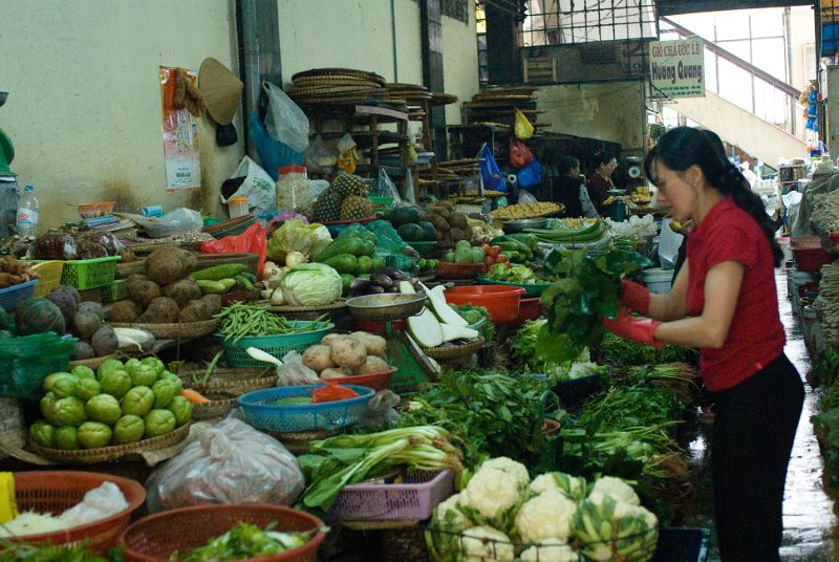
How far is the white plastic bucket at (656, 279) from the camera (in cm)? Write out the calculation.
Edges: (643, 280), (671, 280)
Physical span ≈ 31.3 cm
Apparent span = 671 - 643 = 28 px
Focal length ≈ 940 px
Depth = focal length * physical span / apparent span = 940 * 31.3 / 28 = 1050.8 cm
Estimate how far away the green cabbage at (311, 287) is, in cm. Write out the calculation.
Edges: (280, 284), (343, 284)
Physical span ≈ 37.3 cm
Apparent span = 343 - 280 = 63 px
Depth = focal length * physical span / apparent span = 940 * 37.3 / 63 = 556.5 cm
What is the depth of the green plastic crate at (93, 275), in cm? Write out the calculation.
Edges: (61, 276), (117, 271)
Physical span ≈ 28.5 cm
Apparent span = sqrt((117 - 61)^2 + (276 - 271)^2) = 56 px
Depth = focal length * physical span / apparent span = 940 * 28.5 / 56 = 478.4 cm
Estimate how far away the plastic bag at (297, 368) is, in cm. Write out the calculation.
Edges: (276, 380), (320, 380)
Physical span ≈ 21.3 cm
Apparent span = 320 - 276 = 44 px
Depth = focal length * physical span / apparent span = 940 * 21.3 / 44 = 455.0 cm
